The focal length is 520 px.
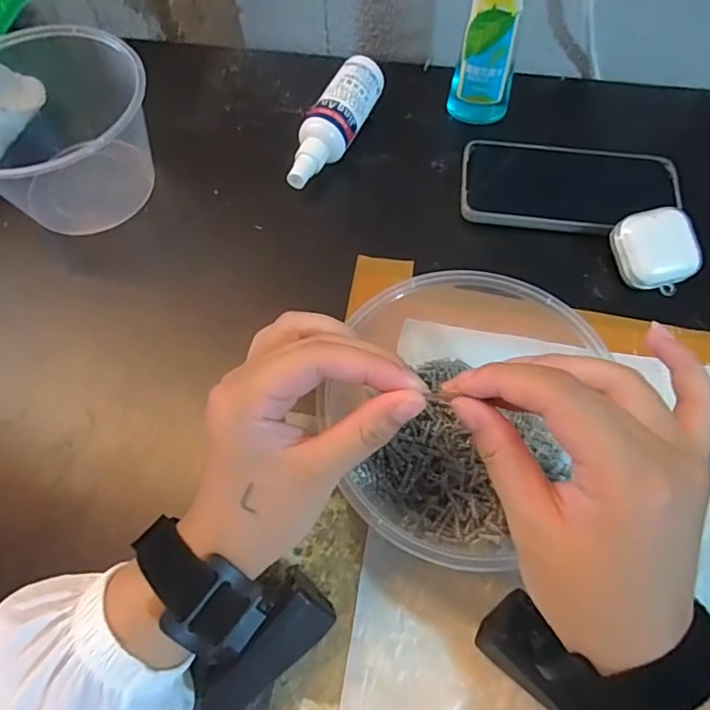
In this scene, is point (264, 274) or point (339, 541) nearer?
point (339, 541)

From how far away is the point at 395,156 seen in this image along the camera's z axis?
0.44 meters

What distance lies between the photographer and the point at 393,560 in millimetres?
297

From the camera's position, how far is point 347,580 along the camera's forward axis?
29.4 cm

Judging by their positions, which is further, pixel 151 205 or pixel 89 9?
pixel 89 9

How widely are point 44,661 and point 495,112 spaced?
479 millimetres

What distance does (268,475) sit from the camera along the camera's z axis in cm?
21.6

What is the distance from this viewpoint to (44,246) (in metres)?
0.41

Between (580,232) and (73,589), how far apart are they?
0.39 metres

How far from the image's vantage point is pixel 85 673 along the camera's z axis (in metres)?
0.22

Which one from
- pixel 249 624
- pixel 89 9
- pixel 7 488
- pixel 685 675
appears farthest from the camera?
pixel 89 9

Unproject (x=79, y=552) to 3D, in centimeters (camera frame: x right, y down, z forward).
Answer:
(-16.2, 11.6, 30.8)

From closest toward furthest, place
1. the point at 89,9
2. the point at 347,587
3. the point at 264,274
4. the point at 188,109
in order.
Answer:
the point at 347,587, the point at 264,274, the point at 188,109, the point at 89,9

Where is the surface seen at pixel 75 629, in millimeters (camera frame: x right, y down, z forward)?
(-121, 119, 227)

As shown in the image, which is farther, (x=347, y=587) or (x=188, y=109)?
(x=188, y=109)

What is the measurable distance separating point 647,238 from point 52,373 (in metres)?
0.42

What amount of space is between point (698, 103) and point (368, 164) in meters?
0.30

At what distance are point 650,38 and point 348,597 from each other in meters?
0.49

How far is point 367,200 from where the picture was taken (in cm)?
41.7

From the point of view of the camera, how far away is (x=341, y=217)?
0.41 metres

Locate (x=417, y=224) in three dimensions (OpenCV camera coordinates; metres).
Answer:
(0.048, -0.101, 0.406)

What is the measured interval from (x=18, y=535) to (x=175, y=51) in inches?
17.33

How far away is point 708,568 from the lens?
291mm
